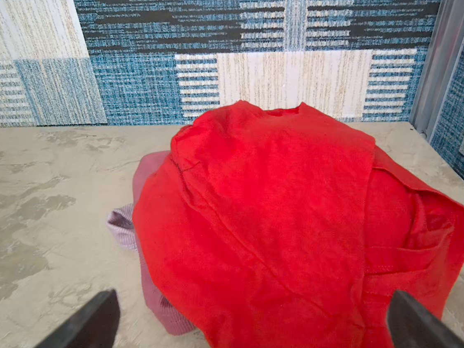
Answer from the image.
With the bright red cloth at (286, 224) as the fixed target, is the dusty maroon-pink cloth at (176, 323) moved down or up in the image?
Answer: up
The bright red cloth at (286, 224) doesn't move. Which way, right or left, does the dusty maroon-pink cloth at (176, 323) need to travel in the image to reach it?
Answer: right
